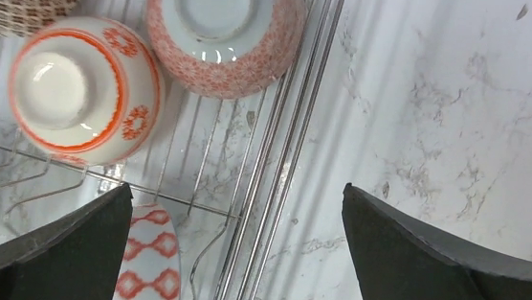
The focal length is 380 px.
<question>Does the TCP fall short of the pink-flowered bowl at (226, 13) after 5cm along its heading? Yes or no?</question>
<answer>Yes</answer>
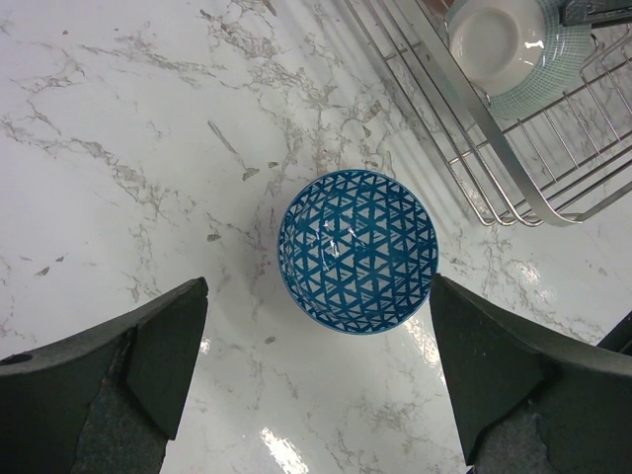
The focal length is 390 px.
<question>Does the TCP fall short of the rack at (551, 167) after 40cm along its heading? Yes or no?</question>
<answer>No</answer>
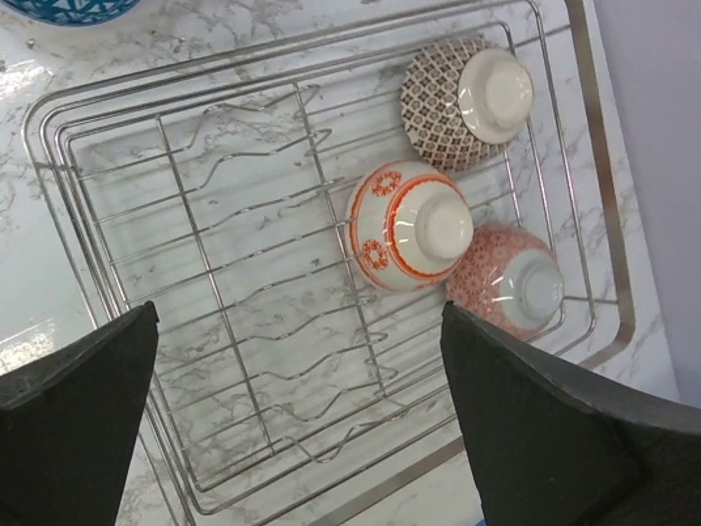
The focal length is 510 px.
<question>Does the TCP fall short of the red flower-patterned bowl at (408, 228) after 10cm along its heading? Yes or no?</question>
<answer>Yes</answer>
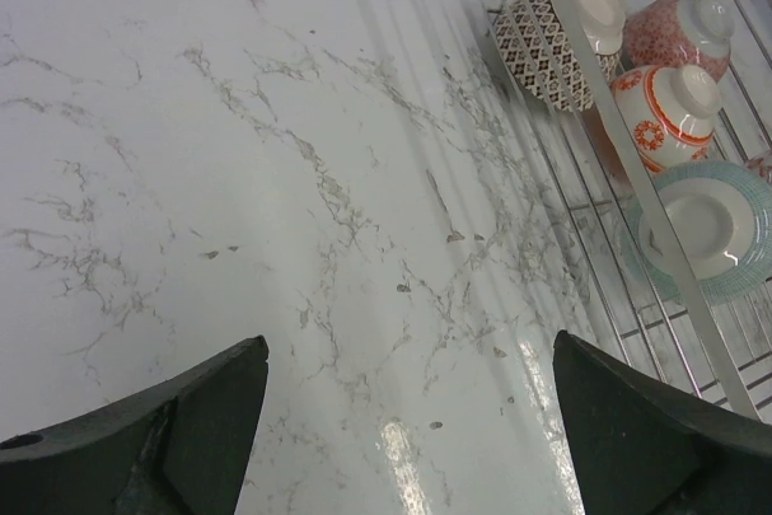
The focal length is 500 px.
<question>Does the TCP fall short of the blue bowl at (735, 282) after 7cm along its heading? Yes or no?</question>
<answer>Yes</answer>
